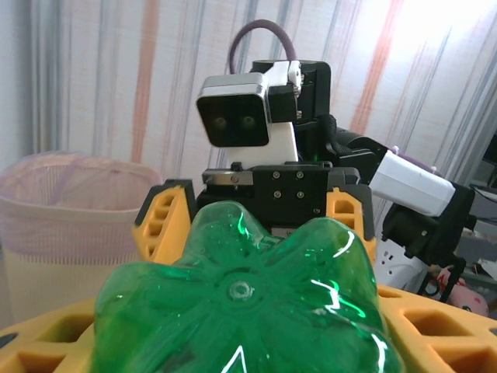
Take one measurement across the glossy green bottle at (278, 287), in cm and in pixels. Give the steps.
Physical size: about 5.6 cm
Edge pixels: (104, 287), (376, 287)
Size in the image = 376 - 104 = 272 px
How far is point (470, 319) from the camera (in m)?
0.065
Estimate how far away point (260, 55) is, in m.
0.687
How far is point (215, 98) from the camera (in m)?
0.177
